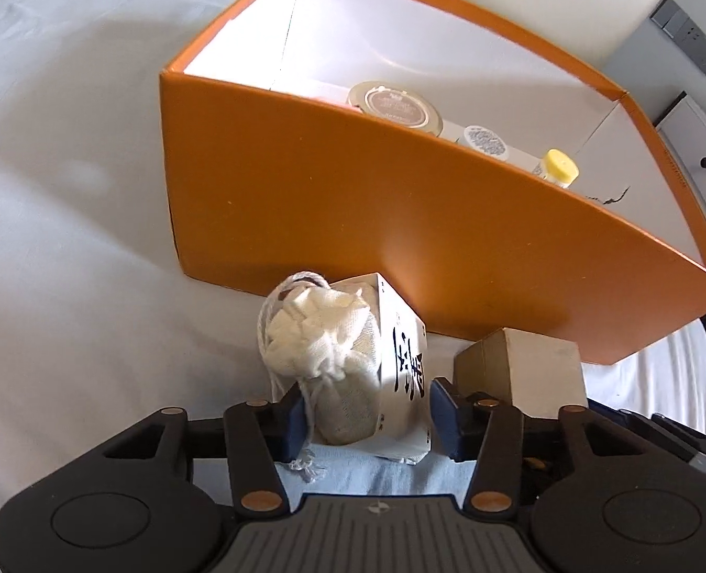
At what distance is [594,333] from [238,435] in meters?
0.193

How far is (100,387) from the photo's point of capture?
14.4cm

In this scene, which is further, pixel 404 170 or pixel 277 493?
pixel 404 170

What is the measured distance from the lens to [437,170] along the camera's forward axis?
112 mm

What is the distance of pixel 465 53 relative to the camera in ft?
0.839

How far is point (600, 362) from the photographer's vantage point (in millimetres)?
226

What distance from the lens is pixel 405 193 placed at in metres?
0.122

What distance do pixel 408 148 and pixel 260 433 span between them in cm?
8.5

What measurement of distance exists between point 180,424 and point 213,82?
9.0cm

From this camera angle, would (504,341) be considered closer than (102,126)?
Yes

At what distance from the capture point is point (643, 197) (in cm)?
22.5

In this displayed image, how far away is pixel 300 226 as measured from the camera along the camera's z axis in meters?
0.142

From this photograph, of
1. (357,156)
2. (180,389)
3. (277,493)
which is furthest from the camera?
(180,389)

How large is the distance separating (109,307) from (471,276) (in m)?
0.166

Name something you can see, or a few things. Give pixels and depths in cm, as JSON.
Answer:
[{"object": "smaller round lid", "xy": [486, 139], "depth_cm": 25.9}, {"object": "yellow-capped bottle", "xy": [559, 168], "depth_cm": 18.7}, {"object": "round tin", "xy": [394, 104], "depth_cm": 26.0}, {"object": "cloth pouch", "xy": [323, 342], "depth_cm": 11.9}, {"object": "white box", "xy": [403, 363], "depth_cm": 13.7}, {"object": "pale sheet", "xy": [62, 154], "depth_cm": 19.2}]

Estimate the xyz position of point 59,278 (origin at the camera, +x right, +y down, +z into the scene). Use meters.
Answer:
(-0.150, -0.005, 0.159)

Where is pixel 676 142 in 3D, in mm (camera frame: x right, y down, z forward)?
(768, -357, 652)

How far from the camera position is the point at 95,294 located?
6.39 inches
